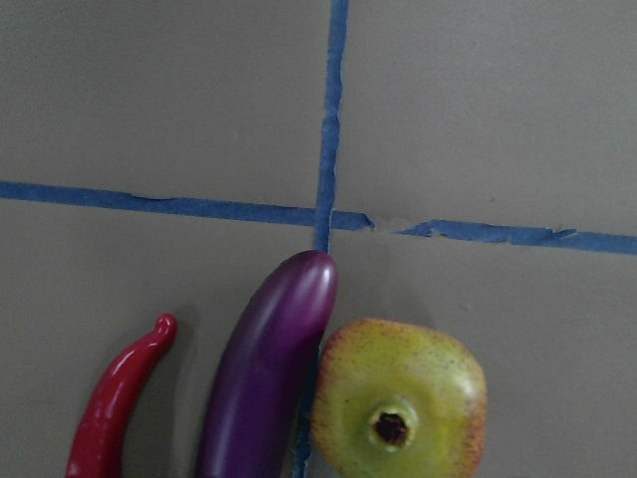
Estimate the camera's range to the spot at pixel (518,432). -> 24.6 centimeters
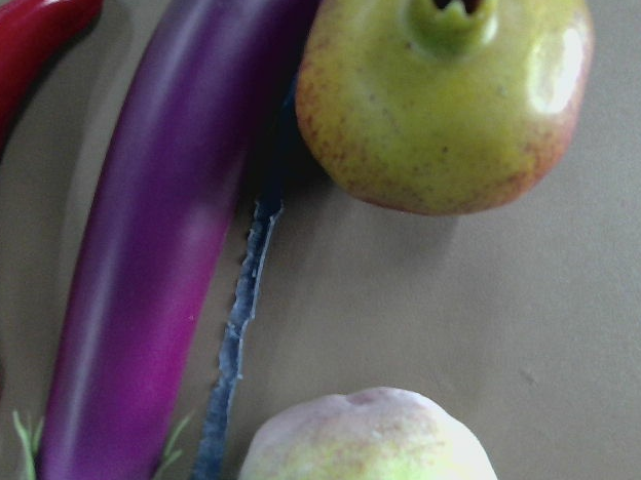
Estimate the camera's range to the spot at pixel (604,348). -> 17.7 centimeters
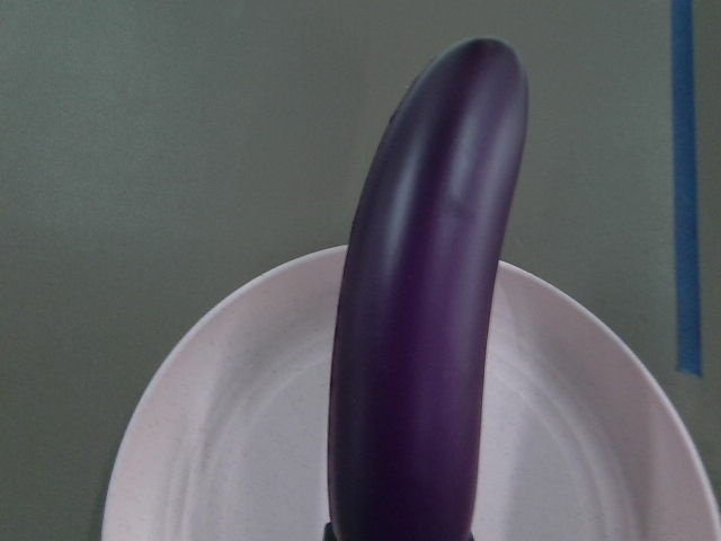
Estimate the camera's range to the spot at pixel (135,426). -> 20.9 centimeters
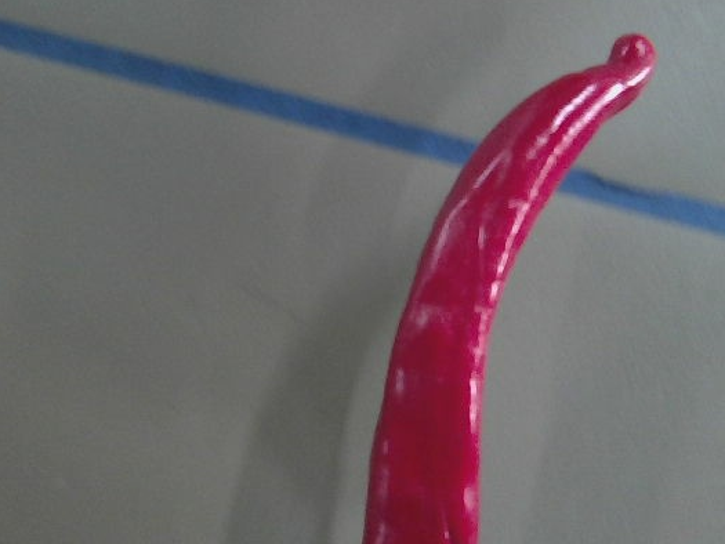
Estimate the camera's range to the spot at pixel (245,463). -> 20.4 centimeters
